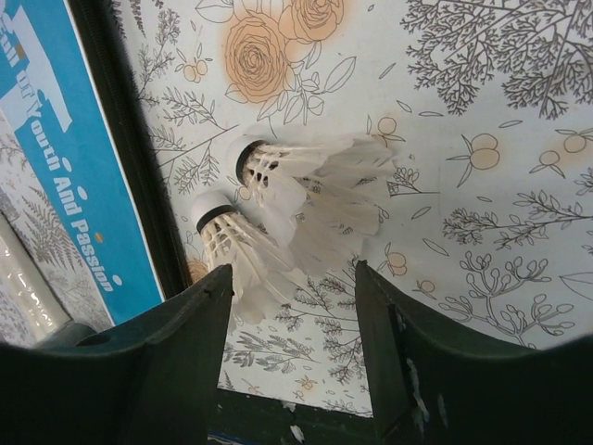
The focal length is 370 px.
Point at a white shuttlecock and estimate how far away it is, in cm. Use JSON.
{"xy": [272, 289], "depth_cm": 23.4}
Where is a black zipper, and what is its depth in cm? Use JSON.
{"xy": [99, 44], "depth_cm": 21.7}
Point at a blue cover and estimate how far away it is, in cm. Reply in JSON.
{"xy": [50, 107], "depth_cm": 27.0}
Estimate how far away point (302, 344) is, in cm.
25.2
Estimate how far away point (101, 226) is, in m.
0.294
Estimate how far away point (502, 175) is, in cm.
15.0
